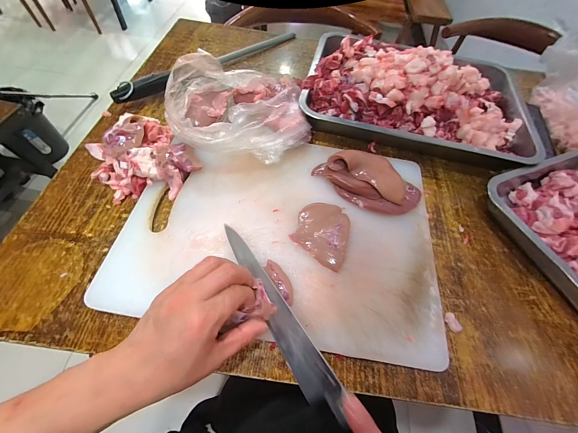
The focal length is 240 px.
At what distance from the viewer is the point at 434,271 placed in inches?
11.94

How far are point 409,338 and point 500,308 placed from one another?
0.438 feet

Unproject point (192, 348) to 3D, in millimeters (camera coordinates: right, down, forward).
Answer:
(-75, 103, 192)

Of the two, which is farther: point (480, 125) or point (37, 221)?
point (480, 125)

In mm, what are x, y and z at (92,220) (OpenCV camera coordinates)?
(-253, 5, 317)

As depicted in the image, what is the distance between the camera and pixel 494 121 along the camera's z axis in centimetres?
38.0

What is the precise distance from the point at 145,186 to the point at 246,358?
0.834 ft

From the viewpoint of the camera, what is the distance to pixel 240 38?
0.572 m

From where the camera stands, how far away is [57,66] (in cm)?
168.4

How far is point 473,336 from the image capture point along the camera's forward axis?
0.283 metres

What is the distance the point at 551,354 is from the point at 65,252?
0.575 meters

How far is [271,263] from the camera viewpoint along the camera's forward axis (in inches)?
11.42

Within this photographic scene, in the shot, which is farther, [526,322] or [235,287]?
[526,322]

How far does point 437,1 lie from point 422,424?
2.369 meters

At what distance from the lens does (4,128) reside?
0.861m

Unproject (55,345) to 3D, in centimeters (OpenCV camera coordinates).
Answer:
(-23.5, 13.0, 24.7)

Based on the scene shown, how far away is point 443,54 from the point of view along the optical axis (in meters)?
0.410

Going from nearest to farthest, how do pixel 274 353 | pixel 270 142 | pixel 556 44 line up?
pixel 274 353, pixel 270 142, pixel 556 44

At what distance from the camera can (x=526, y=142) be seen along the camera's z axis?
40.2cm

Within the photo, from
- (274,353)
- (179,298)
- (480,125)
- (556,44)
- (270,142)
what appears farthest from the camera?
(556,44)

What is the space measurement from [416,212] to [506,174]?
0.144m

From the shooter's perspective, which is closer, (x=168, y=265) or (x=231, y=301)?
(x=231, y=301)

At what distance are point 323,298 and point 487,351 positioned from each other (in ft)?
0.627
